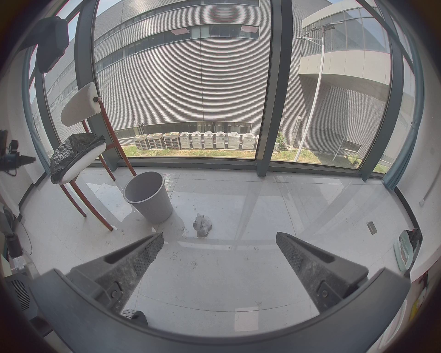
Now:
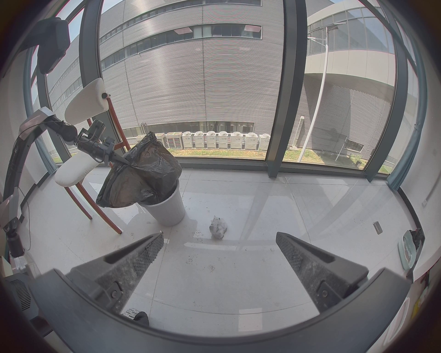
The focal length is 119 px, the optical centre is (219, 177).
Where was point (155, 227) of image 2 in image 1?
[144, 224]
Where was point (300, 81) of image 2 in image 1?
[286, 80]
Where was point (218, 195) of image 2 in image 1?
[205, 194]
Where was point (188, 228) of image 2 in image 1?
[174, 225]
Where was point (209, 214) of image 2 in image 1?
[195, 211]
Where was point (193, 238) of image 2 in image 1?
[181, 236]
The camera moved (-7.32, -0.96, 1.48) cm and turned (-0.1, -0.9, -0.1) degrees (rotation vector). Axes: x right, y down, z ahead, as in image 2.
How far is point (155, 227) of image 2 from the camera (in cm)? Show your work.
Same point in image 1: (144, 224)
Lens distortion: too large to triangulate
Depth ≈ 61.0 cm
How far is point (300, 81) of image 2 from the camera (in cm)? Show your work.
Same point in image 1: (286, 80)
Lens distortion: too large to triangulate
Depth ≈ 46.5 cm
